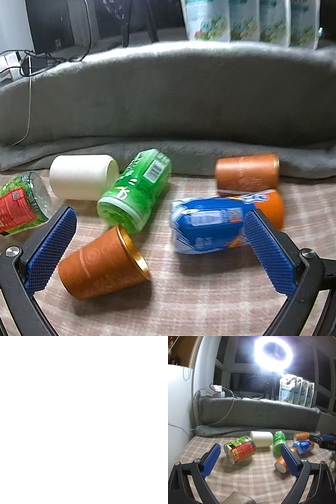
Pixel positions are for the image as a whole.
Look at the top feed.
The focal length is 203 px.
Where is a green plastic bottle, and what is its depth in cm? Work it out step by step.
Location: (135, 189)
Endpoints: (117, 178), (155, 202)
Span in the image = sqrt((155 - 117)**2 + (202 - 178)**2) = 45 px
Actual span ~ 5.9 cm
Depth = focal length * actual span / span in the image = 203 * 5.9 / 45 = 26.6 cm
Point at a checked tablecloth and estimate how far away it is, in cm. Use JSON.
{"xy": [191, 322], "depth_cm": 14.9}
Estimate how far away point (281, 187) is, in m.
0.277
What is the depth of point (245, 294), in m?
0.164
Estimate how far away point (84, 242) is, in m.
0.250
